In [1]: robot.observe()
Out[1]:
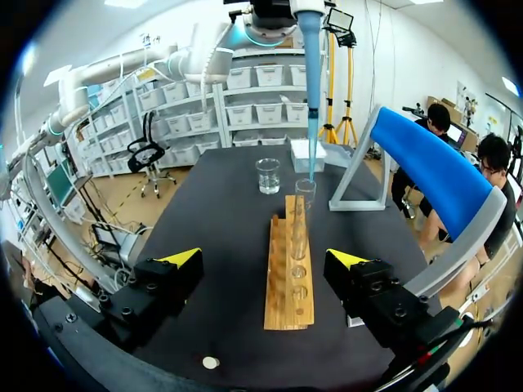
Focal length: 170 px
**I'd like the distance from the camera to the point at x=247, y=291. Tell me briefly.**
It's roughly 0.27 m from the lens.

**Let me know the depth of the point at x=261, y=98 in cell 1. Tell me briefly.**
Maybe 1.92 m.

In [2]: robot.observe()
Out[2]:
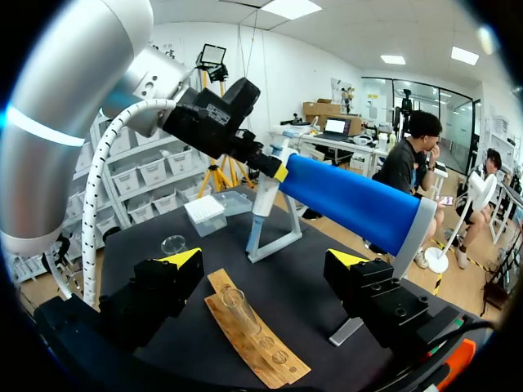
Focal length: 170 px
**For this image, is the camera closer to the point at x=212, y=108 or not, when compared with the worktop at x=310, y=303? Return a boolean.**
True

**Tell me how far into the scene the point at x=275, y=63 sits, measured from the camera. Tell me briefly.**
The camera is 2.41 m from the point at x=275, y=63.

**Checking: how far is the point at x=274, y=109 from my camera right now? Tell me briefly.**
Around 2.72 m.

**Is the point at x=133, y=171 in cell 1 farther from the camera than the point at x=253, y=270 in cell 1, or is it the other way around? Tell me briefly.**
The point at x=133, y=171 in cell 1, it's more distant.

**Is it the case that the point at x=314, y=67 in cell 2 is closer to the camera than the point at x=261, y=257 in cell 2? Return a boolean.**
False

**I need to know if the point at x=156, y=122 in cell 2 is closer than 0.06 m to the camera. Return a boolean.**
False

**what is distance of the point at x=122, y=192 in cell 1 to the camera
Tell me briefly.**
1.95 m.

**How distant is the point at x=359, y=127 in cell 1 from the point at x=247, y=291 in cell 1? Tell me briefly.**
Roughly 2.62 m.

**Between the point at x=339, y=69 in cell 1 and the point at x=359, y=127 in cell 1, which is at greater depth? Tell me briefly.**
The point at x=359, y=127 in cell 1, by depth.

